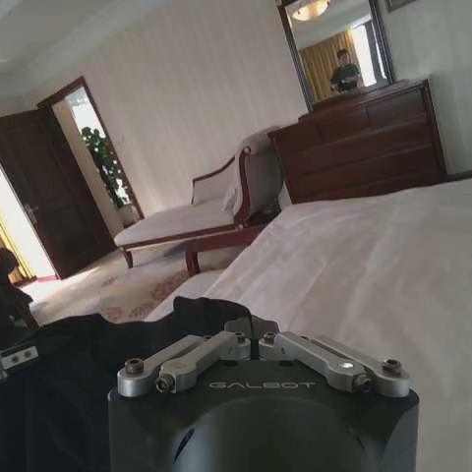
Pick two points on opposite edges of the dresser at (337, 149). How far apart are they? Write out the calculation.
True size ≈ 110.9 cm
Endpoints: (280, 161), (436, 129)
Size in pixels = sqrt((436 - 280)^2 + (161 - 129)^2) = 159 px
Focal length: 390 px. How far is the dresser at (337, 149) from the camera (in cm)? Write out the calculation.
Distance = focal length * true size / size in pixels = 390 * 110.9 / 159 = 272.0 cm
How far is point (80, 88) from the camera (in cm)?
440.8
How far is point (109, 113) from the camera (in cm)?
429.1
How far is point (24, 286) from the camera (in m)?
4.924
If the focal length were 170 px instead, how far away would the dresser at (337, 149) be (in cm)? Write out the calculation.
Distance = focal length * true size / size in pixels = 170 * 110.9 / 159 = 118.6 cm
